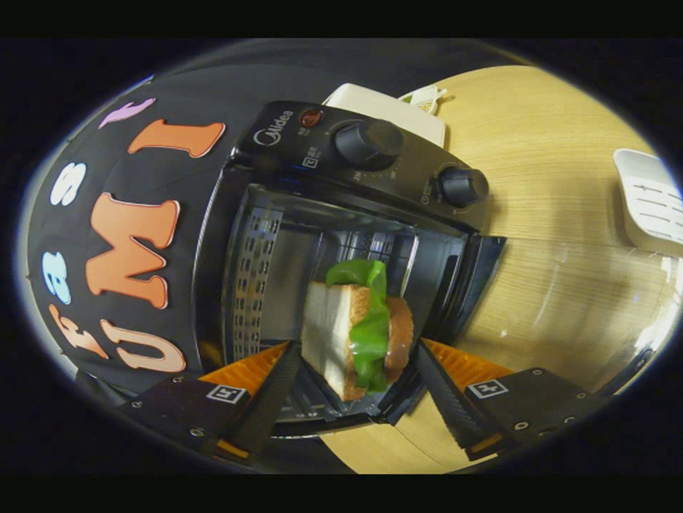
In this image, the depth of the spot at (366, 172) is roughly 0.118 meters.
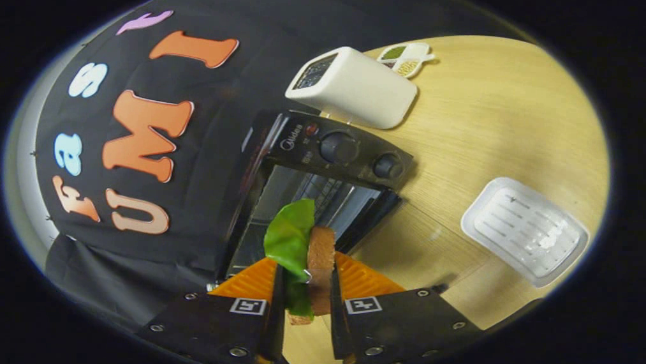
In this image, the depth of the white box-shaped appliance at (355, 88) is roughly 0.275 meters.
